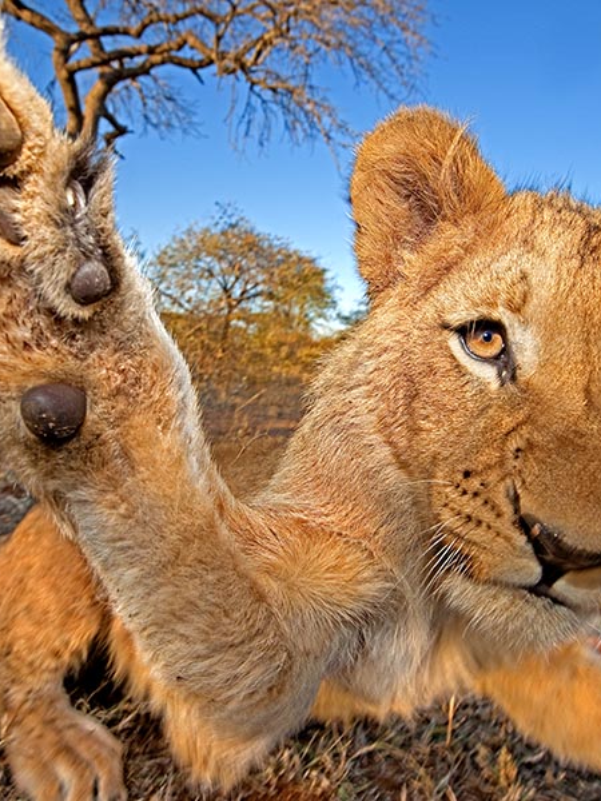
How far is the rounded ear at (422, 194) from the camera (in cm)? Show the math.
Endpoints: (357, 269), (492, 168)
Real size ≈ 12.2 cm
Size in the image = √((492 - 357)² + (269 - 168)²) = 169 px
Focal length ≈ 530 px
Distance from the camera = focal length × real size / size in the image = 530 × 12.2 / 169 = 38.3 cm
